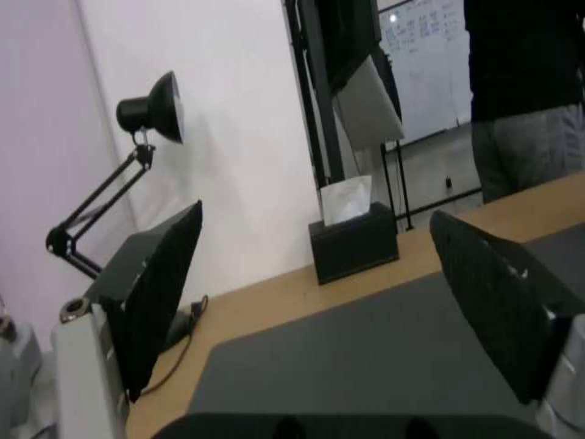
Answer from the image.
how far is pixel <568, 139> from pixel <146, 112> in real life

It comes to 124.3 centimetres.

Let me know whether pixel <226, 352> is farther from the camera than 30 centimetres.

Yes

Quick one: depth of pixel <146, 112>?

64.8 centimetres, roughly.

What's the distance from my viewpoint to pixel <568, 139>?

That's 94.3 centimetres.

what depth is pixel <527, 58> at

About 97.0 centimetres from the camera.

